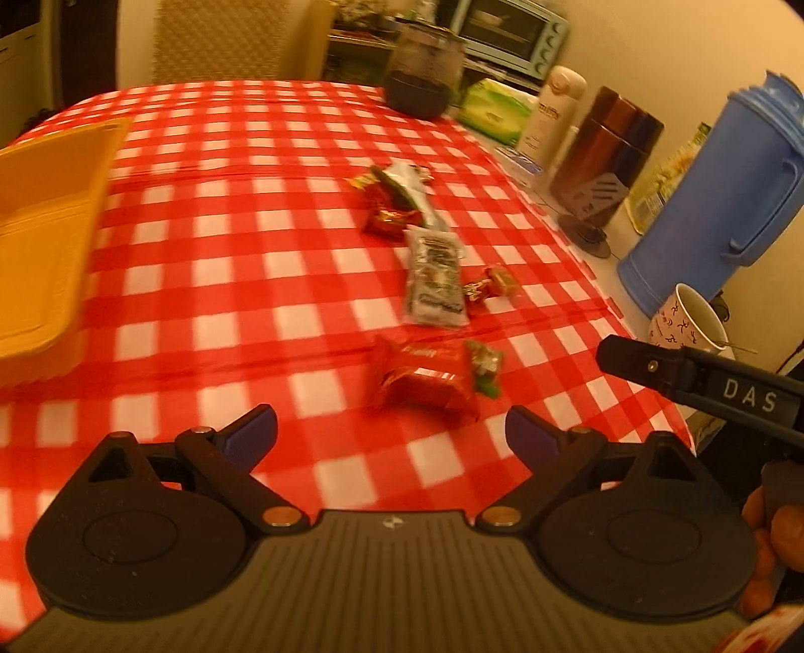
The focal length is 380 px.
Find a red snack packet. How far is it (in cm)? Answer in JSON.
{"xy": [414, 372], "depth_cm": 21.0}
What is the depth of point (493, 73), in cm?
105.0
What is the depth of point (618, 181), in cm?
39.7
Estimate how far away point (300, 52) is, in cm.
110.9
